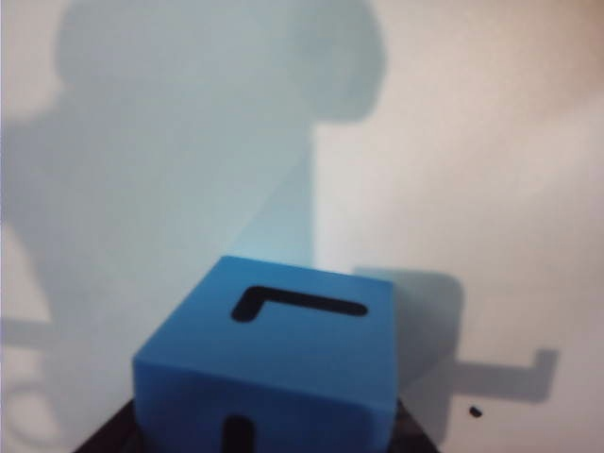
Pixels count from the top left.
I'd like to know the distance between point column 62, row 327 and point column 452, row 226. Answer in inches.
5.1
How far away does point column 520, row 309 sit from the point where this was shot (inches)?
4.6
closest to cam between point column 136, row 385 and point column 452, row 226?
point column 136, row 385
If you stretched a string from point column 136, row 385 straight to point column 438, row 379, how long would it be (inches)?
3.5
Is point column 62, row 327 nearer to the camera than point column 402, row 110, or the other way round?
point column 402, row 110
